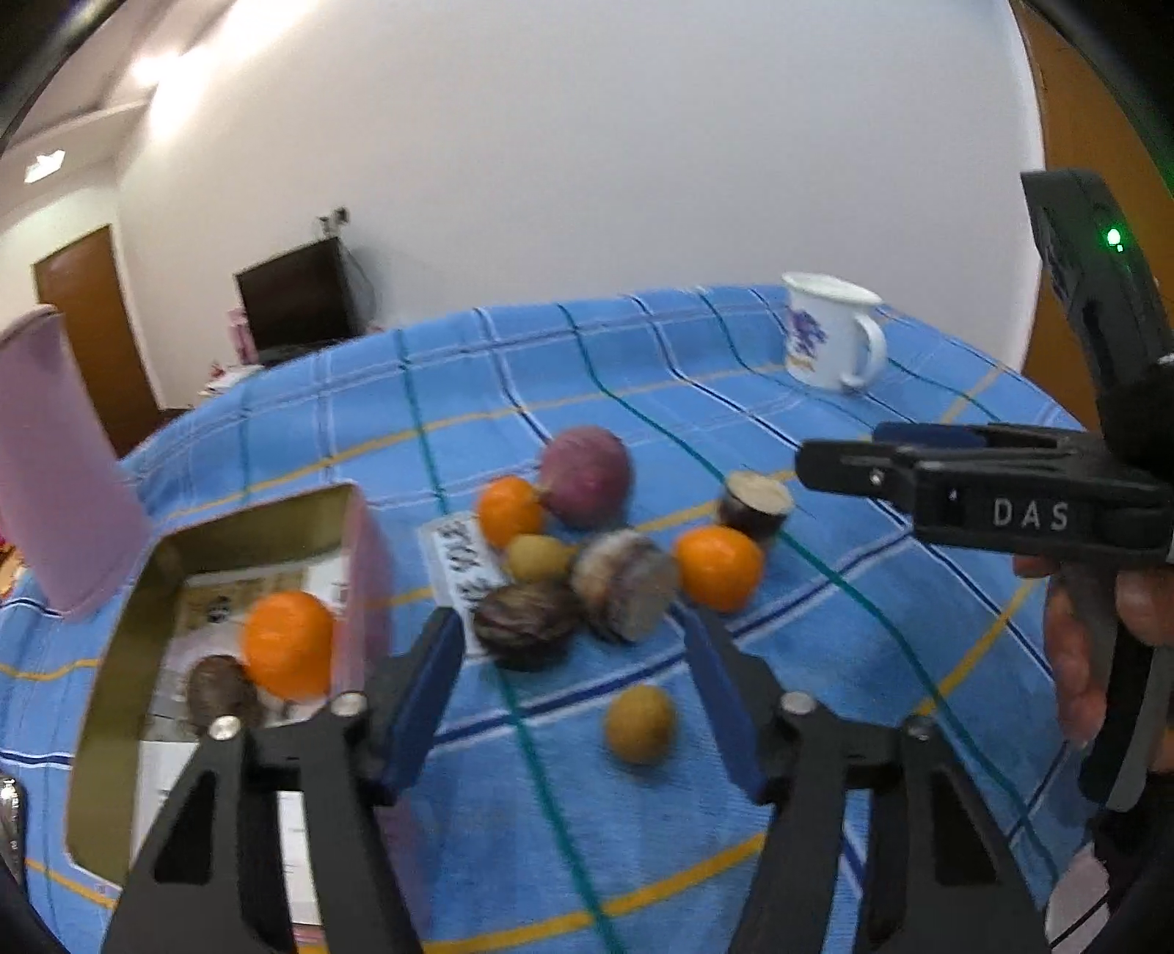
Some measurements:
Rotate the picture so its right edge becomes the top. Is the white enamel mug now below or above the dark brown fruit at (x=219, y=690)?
above

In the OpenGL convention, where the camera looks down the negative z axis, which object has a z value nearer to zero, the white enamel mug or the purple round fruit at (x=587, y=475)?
the purple round fruit

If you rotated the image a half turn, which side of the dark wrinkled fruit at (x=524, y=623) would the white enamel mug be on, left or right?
left

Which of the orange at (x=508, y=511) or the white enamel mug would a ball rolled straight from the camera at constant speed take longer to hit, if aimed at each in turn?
the white enamel mug

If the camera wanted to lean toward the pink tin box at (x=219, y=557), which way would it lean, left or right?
left

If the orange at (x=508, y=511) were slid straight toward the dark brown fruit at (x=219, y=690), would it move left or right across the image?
left

